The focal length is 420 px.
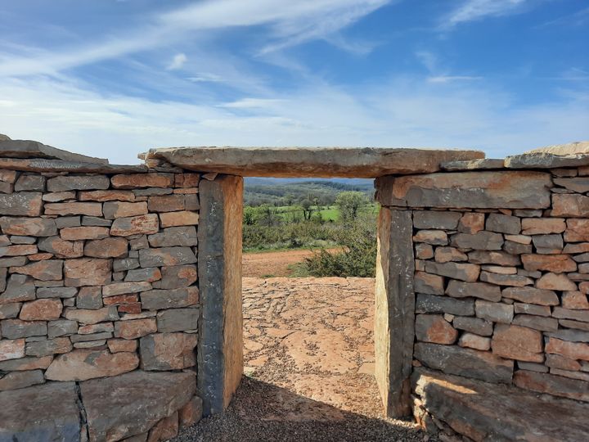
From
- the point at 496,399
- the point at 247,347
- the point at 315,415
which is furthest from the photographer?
the point at 247,347

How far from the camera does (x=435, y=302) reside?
143 inches

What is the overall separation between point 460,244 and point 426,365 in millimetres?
1121

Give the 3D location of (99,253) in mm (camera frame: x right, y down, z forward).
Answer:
(-1596, 264, 3455)

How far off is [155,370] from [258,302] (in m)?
3.34

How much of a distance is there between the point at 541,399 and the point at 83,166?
4025 millimetres

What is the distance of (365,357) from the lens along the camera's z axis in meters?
5.21

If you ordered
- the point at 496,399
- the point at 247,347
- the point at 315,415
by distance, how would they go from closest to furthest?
the point at 496,399
the point at 315,415
the point at 247,347

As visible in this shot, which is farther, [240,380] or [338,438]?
[240,380]

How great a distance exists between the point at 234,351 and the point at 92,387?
130 cm

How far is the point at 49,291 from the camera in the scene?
3385mm

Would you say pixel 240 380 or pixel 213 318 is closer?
pixel 213 318

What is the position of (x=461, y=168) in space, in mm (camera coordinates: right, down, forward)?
(1348, -425, 3404)

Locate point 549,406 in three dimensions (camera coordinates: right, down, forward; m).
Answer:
(1.96, 1.42, 3.25)

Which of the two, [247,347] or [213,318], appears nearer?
[213,318]

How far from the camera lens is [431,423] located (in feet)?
11.8

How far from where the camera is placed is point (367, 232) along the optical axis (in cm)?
1149

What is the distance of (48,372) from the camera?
3449mm

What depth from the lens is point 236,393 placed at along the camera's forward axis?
4273 mm

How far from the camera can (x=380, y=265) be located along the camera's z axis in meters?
4.27

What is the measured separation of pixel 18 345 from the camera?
3.37m

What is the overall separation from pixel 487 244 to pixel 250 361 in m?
3.08

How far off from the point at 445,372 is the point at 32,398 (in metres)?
3.39
